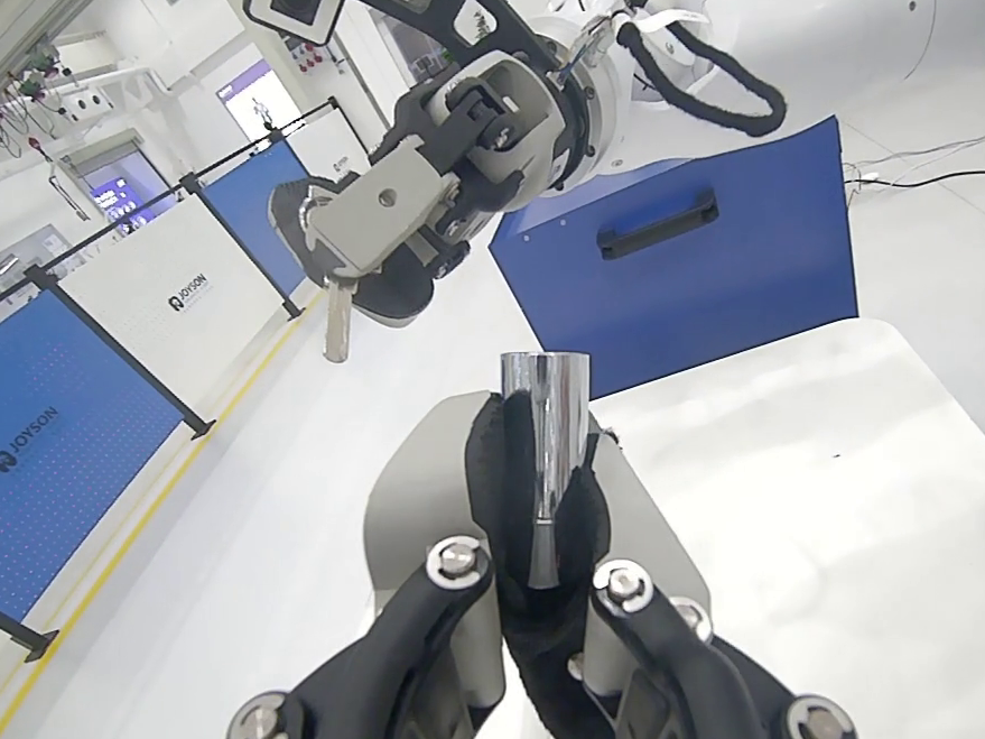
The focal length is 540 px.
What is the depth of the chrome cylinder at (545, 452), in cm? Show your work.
Actual size ≈ 5.1 cm
Edges: (545, 352), (545, 588)
Apparent size = 588 - 352 = 236 px
Depth = focal length × actual size / apparent size = 540 × 5.1 / 236 = 11.7 cm
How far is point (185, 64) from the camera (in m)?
4.796
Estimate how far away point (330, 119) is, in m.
5.383
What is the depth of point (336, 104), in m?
5.415
